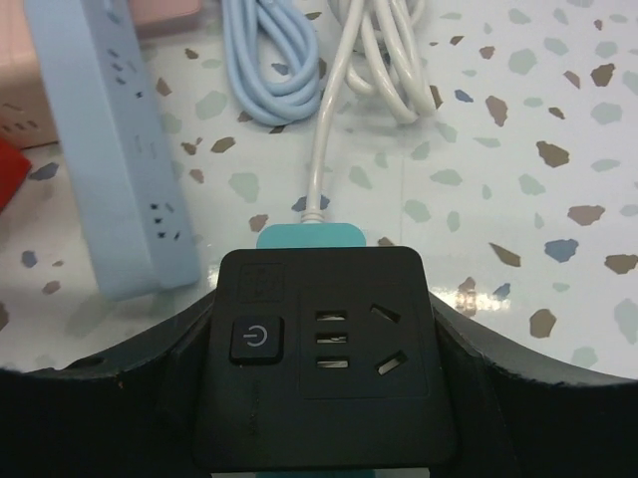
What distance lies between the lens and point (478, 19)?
0.816ft

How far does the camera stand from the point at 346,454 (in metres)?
0.082

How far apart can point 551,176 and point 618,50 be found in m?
0.105

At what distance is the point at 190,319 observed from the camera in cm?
10.5

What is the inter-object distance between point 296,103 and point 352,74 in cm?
3.5

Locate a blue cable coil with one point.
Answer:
(270,60)

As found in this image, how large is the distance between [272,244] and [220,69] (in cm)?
13.3

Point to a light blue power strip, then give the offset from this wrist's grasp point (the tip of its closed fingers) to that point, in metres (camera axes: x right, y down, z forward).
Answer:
(111, 149), offset (-0.085, -0.056, 0.005)

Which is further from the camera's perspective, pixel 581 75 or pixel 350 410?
pixel 581 75

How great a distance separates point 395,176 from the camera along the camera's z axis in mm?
216

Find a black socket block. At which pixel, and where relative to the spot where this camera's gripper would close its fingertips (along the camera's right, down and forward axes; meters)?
(324, 359), offset (0.001, 0.010, -0.054)

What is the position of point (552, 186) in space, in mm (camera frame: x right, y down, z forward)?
(126, -33, 217)

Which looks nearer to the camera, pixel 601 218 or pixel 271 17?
pixel 601 218

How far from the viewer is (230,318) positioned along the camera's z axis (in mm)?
102

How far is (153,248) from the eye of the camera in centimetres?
15.8

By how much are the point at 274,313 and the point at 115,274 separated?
88 mm

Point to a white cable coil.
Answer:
(384, 60)

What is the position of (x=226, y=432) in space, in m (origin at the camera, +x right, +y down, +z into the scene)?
(-0.022, 0.041, 0.085)

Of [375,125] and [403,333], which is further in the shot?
[375,125]

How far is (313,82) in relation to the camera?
21.6 cm

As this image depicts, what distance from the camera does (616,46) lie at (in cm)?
24.5
